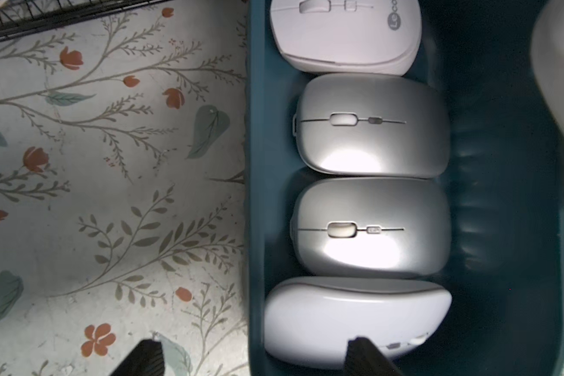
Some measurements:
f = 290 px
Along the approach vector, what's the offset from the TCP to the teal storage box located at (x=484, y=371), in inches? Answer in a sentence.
The along-axis distance from the fingertips to the teal storage box located at (x=484, y=371) works out to 1.3 inches.
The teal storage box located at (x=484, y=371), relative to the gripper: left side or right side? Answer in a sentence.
From the hand's current position, the teal storage box located at (x=484, y=371) is to the right.
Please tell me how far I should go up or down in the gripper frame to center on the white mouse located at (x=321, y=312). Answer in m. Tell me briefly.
You'd move 0.031 metres down.
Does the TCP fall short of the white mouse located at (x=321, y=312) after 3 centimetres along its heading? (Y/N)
Y
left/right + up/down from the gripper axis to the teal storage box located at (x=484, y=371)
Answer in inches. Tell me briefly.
Move the gripper 4.9 inches right and 2.5 inches down.
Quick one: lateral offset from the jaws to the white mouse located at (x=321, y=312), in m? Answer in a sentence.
Laterally, the white mouse located at (x=321, y=312) lies away from the gripper tips by 0.036 metres right.
